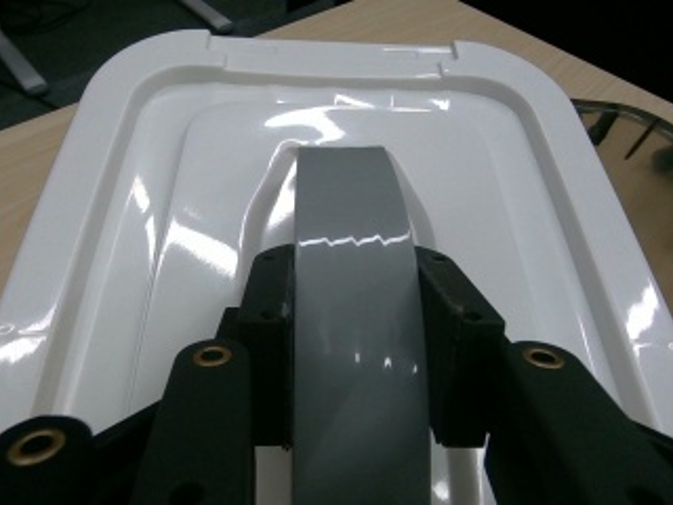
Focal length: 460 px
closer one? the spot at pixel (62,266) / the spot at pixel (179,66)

the spot at pixel (62,266)

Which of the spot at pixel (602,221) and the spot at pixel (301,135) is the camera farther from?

the spot at pixel (301,135)

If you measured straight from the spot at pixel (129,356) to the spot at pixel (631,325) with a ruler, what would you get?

about 0.109 meters

